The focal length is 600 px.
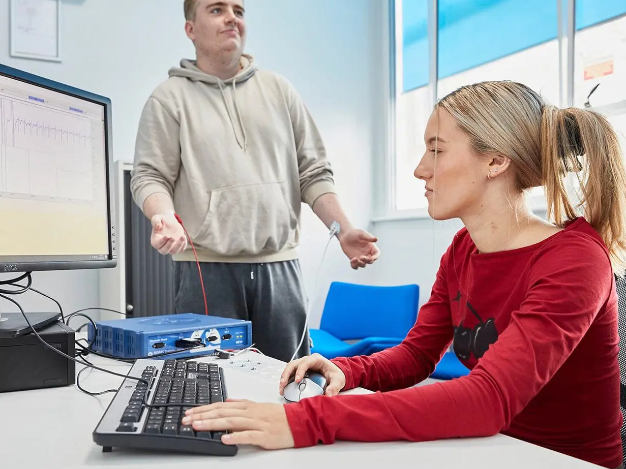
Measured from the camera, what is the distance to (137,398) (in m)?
0.75

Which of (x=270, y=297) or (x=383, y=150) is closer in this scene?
(x=270, y=297)

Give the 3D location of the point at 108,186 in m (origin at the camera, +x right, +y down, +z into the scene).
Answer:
(-0.40, -0.09, 1.14)

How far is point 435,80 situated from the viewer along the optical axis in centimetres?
372

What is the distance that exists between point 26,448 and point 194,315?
79 cm

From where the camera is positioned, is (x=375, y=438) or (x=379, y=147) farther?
(x=379, y=147)

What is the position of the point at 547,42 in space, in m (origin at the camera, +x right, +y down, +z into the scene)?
(1.14, -0.95, 3.13)

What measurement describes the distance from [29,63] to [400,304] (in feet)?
7.47

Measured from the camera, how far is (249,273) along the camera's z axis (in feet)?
5.40

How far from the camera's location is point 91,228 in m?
1.12

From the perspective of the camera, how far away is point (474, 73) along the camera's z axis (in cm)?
352

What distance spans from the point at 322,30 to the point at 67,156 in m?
3.03

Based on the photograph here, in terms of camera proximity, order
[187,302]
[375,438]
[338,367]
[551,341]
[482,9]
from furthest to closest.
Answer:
[482,9] > [187,302] > [338,367] > [551,341] > [375,438]

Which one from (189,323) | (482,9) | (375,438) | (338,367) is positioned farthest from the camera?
(482,9)

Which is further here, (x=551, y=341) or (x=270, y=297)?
(x=270, y=297)

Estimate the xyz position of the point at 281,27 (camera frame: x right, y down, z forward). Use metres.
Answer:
(-0.20, -1.26, 3.68)

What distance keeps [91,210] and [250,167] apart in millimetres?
667

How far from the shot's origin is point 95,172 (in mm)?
1119

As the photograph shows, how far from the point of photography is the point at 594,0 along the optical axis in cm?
289

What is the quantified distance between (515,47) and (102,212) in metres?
2.76

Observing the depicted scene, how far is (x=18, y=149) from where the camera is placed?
0.98 metres

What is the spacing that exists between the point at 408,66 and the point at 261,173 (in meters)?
2.50

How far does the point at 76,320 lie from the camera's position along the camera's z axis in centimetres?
237
